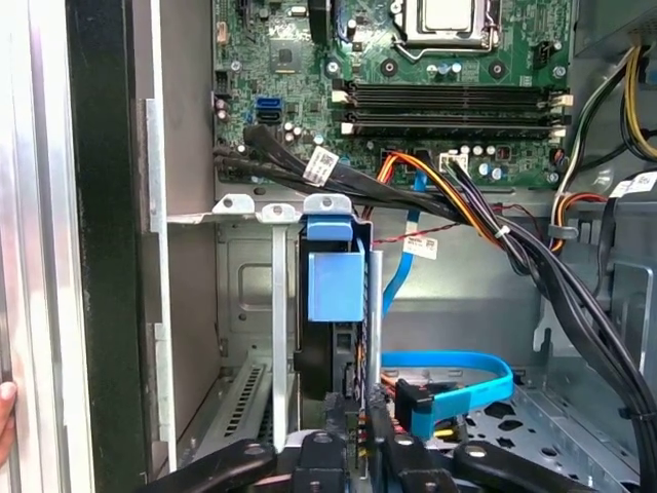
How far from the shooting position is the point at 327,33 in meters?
0.238

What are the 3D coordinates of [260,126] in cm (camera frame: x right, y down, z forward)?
(-3.9, -7.2, 23.5)

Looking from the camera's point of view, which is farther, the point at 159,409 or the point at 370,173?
the point at 370,173

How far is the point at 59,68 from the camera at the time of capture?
0.964 feet

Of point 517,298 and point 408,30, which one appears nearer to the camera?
point 408,30

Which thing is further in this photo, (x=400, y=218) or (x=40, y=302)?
(x=40, y=302)

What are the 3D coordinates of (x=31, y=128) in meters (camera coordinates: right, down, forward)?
(-0.220, -0.091, 0.298)

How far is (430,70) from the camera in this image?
276mm

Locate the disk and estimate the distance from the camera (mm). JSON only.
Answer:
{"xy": [336, 283], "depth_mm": 152}

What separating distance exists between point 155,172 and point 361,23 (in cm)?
20.4

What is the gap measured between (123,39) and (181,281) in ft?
0.433

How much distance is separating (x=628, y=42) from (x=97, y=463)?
0.369 metres

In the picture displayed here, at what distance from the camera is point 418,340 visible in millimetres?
317

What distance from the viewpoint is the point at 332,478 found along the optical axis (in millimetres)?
88

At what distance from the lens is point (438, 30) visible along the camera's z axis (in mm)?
271

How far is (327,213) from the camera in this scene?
148 mm

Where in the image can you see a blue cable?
(472, 395)

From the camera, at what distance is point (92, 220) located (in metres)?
0.131

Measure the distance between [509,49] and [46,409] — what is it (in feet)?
1.450
